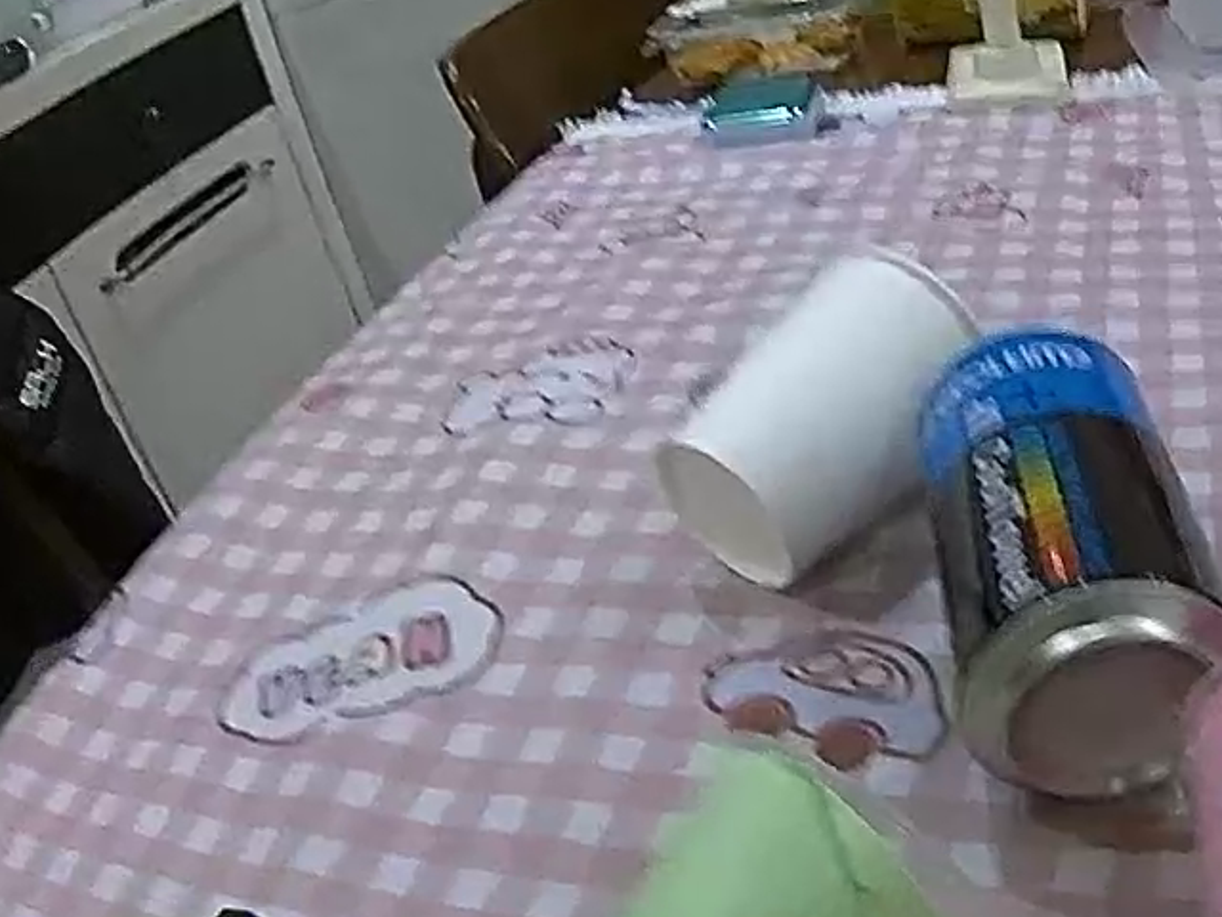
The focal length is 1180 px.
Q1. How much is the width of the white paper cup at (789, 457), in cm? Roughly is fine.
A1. 6 cm

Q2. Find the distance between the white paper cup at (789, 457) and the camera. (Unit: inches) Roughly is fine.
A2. 13 in

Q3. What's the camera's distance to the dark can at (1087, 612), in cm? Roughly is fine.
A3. 23 cm

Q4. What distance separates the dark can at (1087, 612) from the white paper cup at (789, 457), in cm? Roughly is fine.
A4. 11 cm

